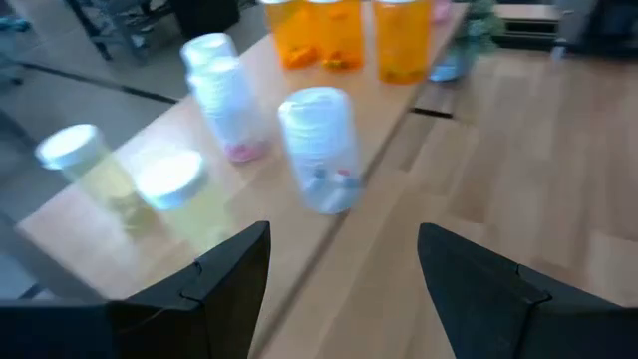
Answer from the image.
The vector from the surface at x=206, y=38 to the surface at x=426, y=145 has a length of 293 mm.
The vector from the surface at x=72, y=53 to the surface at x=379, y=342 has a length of 4428 mm.
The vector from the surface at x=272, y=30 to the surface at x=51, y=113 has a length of 3102 mm.
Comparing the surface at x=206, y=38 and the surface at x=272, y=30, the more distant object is the surface at x=272, y=30.
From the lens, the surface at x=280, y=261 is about 164 mm away.
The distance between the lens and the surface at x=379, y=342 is 265 mm.
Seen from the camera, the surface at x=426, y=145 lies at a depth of 415 mm.
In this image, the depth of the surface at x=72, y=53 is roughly 3420 mm.
